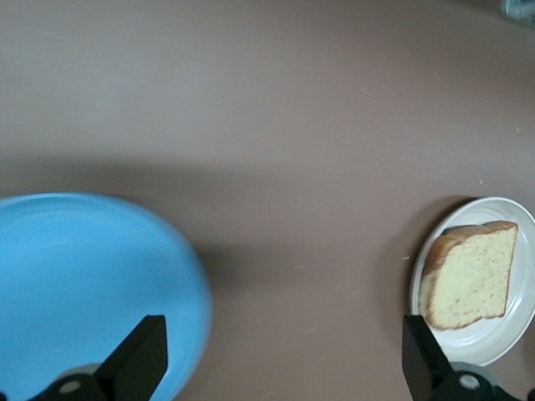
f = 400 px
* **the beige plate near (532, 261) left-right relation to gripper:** Right
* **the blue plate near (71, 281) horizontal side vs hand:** Left
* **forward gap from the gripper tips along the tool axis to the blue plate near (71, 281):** 13.3cm
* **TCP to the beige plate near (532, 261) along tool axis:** 32.5cm
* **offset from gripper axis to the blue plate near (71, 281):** Left: 17.1cm / down: 3.3cm
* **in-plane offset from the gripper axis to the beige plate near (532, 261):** Right: 28.5cm / down: 7.9cm
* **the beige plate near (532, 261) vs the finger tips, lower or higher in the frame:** Higher
